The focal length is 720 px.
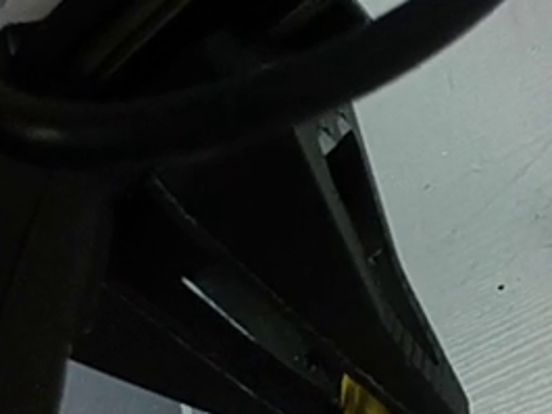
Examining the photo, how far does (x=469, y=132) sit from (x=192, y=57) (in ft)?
0.951

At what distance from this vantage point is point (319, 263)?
0.111 metres

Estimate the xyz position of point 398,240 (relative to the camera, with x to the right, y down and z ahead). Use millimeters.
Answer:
(65, 18, 377)

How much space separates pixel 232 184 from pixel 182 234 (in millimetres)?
16

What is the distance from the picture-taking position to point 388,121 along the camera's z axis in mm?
407

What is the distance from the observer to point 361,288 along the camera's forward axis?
11.3cm

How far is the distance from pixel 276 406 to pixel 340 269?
0.092 feet

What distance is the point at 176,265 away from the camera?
0.114 m

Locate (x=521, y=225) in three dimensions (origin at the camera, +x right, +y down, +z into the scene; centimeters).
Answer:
(11.9, 0.9, 33.4)

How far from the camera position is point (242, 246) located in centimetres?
10.7

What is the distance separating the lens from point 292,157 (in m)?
0.105

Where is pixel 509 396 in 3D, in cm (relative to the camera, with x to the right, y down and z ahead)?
(10.7, 8.8, 31.1)

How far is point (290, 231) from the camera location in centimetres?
10.8

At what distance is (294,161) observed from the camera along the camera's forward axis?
0.105 meters

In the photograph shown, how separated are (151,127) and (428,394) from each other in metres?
0.088

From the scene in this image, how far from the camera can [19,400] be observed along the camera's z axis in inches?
1.62
